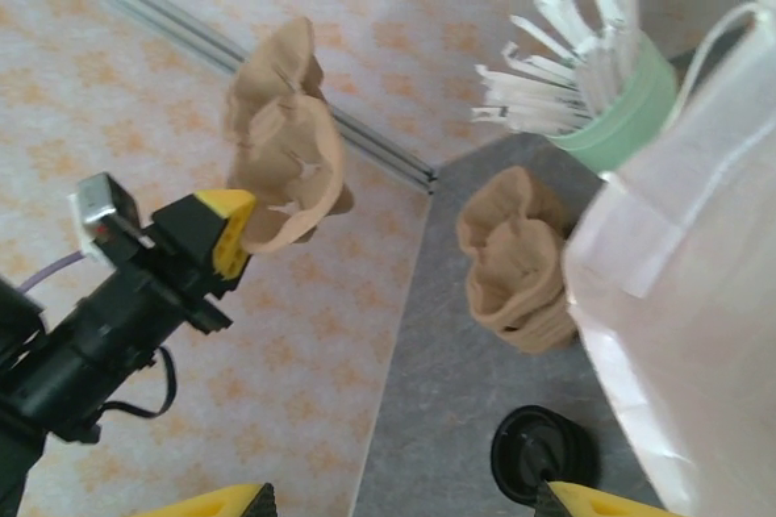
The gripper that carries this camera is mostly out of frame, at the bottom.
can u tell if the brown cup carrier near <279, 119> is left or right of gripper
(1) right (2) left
2
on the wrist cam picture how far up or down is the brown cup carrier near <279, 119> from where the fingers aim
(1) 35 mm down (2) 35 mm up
2
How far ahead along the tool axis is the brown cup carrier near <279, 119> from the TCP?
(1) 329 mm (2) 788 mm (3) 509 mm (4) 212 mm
1
